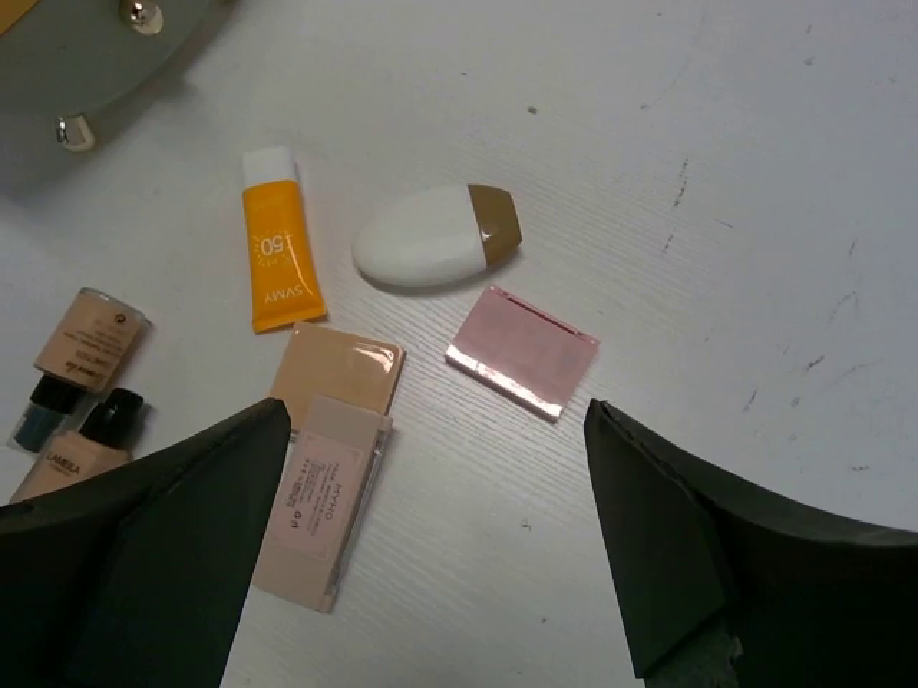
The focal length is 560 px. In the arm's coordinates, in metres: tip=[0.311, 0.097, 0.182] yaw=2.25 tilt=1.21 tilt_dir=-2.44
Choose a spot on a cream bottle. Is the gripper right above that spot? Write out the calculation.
Cream bottle: at (96, 333)
Spot straight below the gripper: (462, 481)
Error right in the image: about -0.204 m
Error up in the image: about 0.076 m
Image right, in the arm's axes = (cos(yaw), sin(yaw)) = (cos(2.25), sin(2.25)) = (-0.628, 0.778)
Image up, in the arm's axes = (-sin(yaw), cos(yaw)) = (-0.778, -0.628)
Move = error right * image right + error up * image up = -0.204 * (-0.628, 0.778) + 0.076 * (-0.778, -0.628) = (0.069, -0.206) m
New position = tip + move = (0.311, 0.097) + (0.069, -0.206) = (0.380, -0.109) m
Length of the move = sqrt(0.069^2 + (-0.206)^2) = 0.217 m
Lined up (within 0.02 m)? 0.217 >= 0.02, so no
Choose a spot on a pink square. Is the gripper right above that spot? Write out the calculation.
Pink square: at (508, 344)
Spot straight below the gripper: (462, 481)
Error right in the image: about 0.025 m
Error up in the image: about 0.075 m
Image right, in the arm's axes = (cos(yaw), sin(yaw)) = (cos(2.25), sin(2.25)) = (-0.628, 0.778)
Image up, in the arm's axes = (-sin(yaw), cos(yaw)) = (-0.778, -0.628)
Move = error right * image right + error up * image up = 0.025 * (-0.628, 0.778) + 0.075 * (-0.778, -0.628) = (-0.074, -0.028) m
New position = tip + move = (0.311, 0.097) + (-0.074, -0.028) = (0.237, 0.069) m
Length of the move = sqrt((-0.074)^2 + (-0.028)^2) = 0.079 m
Lined up (within 0.02 m)? 0.079 >= 0.02, so no
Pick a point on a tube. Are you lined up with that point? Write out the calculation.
Tube: at (284, 285)
Spot straight below the gripper: (462, 481)
Error right in the image: about -0.106 m
Error up in the image: about 0.111 m
Image right, in the arm's axes = (cos(yaw), sin(yaw)) = (cos(2.25), sin(2.25)) = (-0.628, 0.778)
Image up, in the arm's axes = (-sin(yaw), cos(yaw)) = (-0.778, -0.628)
Move = error right * image right + error up * image up = -0.106 * (-0.628, 0.778) + 0.111 * (-0.778, -0.628) = (-0.020, -0.152) m
New position = tip + move = (0.311, 0.097) + (-0.020, -0.152) = (0.291, -0.055) m
Length of the move = sqrt((-0.020)^2 + (-0.152)^2) = 0.153 m
Lined up (within 0.02 m)? 0.153 >= 0.02, so no
